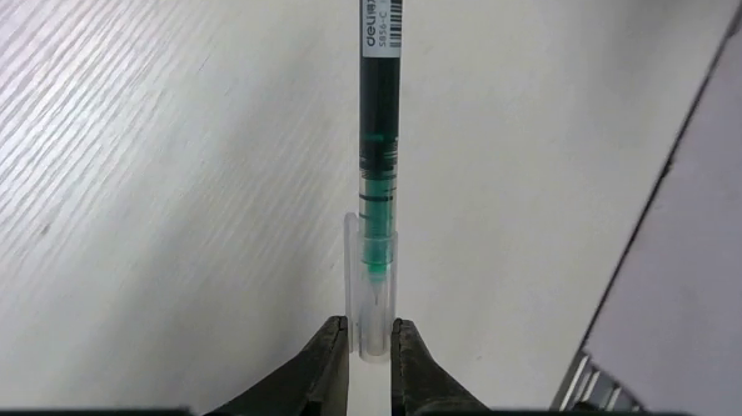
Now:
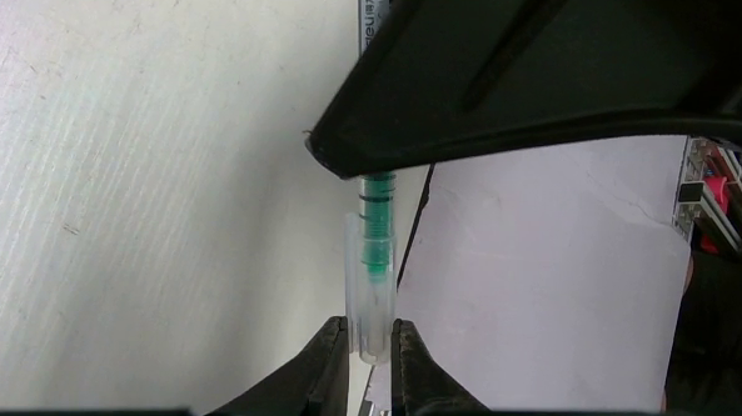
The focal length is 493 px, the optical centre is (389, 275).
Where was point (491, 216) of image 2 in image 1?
[721, 209]
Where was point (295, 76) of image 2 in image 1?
[587, 17]
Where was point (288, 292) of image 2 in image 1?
[542, 212]
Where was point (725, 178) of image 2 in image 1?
out of view
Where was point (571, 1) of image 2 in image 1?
moved
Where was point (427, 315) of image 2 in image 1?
[649, 285]
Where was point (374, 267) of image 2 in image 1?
moved
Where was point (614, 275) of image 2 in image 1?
out of view
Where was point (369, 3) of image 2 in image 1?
moved
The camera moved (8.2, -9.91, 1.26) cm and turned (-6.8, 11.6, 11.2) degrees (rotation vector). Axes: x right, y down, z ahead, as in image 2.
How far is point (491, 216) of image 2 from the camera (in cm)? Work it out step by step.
Same point in image 1: (721, 209)
Lens distortion: small
Without the rotation = (721, 209) rotated by (6.8, -11.6, -11.2) degrees = (577, 108)
Parallax in y = 108 - 216 = -108 px
Pixels from centre = 108 - 275 = -167 px
Depth = (focal length * move down - pixels from centre * move ahead) / parallax = (493 * (-9.91) - (-167) * 1.26) / (-108) = (-4885.63 - (-210.42)) / (-108) = -4675.21 / (-108) = 43.3 cm
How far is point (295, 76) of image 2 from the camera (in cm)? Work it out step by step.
Same point in image 1: (587, 17)
Lens distortion: small
Without the rotation = (587, 17) rotated by (6.8, -11.6, -11.2) degrees = (430, -73)
Parallax in y = -73 - 76 = -149 px
Pixels from centre = -73 - 275 = -348 px
Depth = (focal length * move down - pixels from centre * move ahead) / parallax = (493 * (-9.91) - (-348) * 1.26) / (-149) = (-4885.63 - (-438.48)) / (-149) = -4447.15 / (-149) = 29.8 cm
